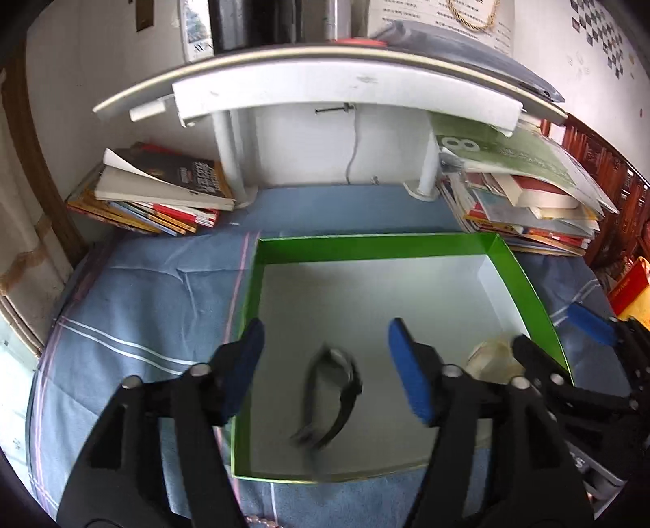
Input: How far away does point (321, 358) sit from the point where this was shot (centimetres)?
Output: approximately 22.3 cm
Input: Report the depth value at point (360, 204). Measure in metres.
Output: approximately 0.416 m
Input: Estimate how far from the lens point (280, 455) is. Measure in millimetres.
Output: approximately 156 mm
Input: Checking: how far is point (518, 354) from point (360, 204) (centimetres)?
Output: approximately 34.5 cm
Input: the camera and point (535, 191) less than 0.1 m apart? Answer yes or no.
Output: no
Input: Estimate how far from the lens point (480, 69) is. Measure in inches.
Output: approximately 4.9 in
